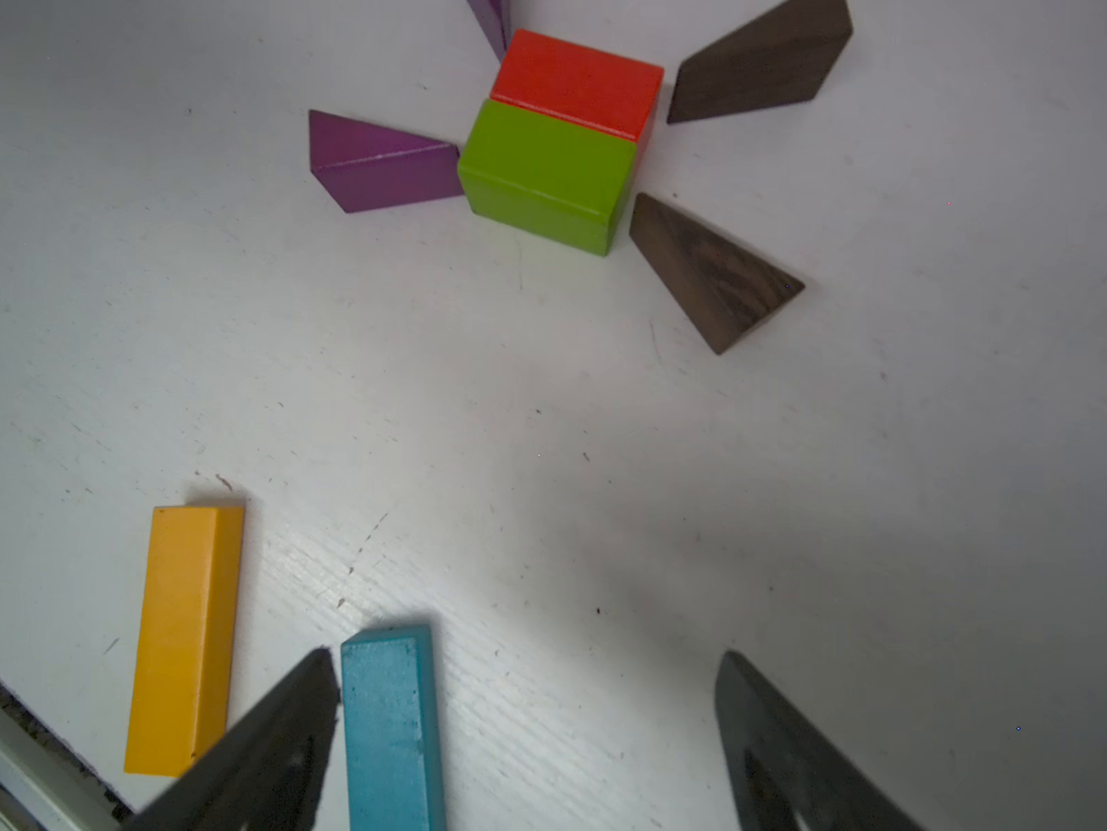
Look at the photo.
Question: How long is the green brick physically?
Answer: Around 0.062 metres

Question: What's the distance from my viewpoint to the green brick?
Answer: Around 0.170 metres

